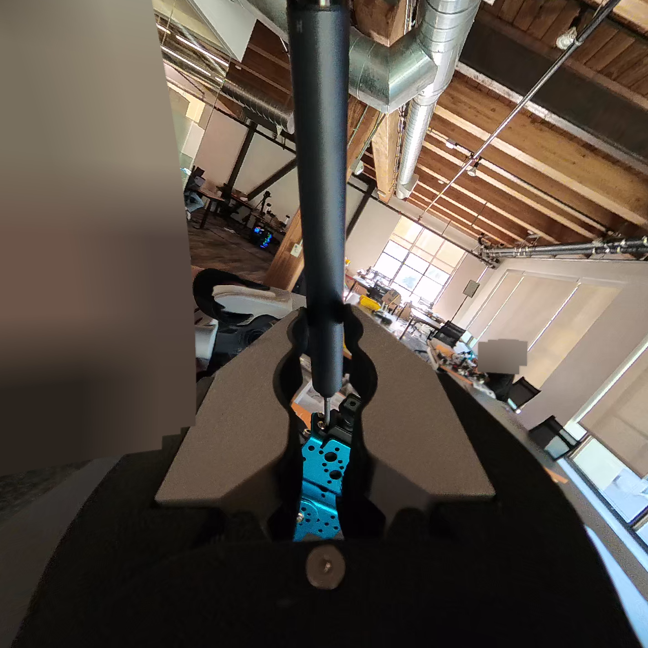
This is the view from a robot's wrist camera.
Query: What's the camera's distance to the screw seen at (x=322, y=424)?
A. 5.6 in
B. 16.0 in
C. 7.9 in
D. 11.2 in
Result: C
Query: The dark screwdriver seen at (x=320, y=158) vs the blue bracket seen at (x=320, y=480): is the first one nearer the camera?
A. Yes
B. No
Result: A
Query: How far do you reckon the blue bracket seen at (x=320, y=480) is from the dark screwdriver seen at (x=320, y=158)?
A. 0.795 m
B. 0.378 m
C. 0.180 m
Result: C
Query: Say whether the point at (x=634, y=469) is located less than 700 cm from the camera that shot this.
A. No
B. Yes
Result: B
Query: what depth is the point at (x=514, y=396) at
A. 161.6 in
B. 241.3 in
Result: A
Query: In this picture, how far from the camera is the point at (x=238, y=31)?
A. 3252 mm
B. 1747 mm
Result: A
